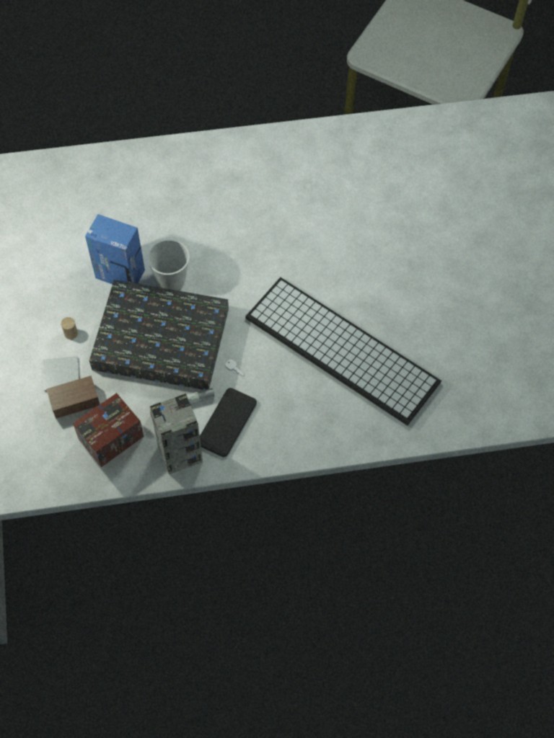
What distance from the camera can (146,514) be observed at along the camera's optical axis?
3.231 meters

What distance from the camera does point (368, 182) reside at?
8.685 ft

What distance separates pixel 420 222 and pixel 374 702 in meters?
1.304

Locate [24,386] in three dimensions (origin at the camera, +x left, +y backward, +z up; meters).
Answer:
(0.541, -2.387, -0.038)

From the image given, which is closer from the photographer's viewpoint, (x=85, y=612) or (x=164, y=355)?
(x=164, y=355)

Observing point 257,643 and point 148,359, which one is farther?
point 257,643

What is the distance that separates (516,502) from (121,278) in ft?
4.731

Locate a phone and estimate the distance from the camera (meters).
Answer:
(227, 421), 2.345 meters

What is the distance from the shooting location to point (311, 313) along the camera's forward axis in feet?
8.067

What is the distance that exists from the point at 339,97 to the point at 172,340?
6.125 ft

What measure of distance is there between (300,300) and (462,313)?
36.2cm

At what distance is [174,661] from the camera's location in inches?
119.51

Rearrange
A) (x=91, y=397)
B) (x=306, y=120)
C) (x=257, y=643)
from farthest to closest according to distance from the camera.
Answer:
(x=257, y=643) > (x=306, y=120) > (x=91, y=397)

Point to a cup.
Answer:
(169, 263)

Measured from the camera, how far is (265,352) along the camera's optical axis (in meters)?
2.433

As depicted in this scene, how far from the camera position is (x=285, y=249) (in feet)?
8.391

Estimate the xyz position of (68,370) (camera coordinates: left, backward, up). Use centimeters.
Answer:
(44.9, -239.8, -0.2)

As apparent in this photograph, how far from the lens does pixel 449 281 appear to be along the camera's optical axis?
8.275ft

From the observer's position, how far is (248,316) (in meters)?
2.457
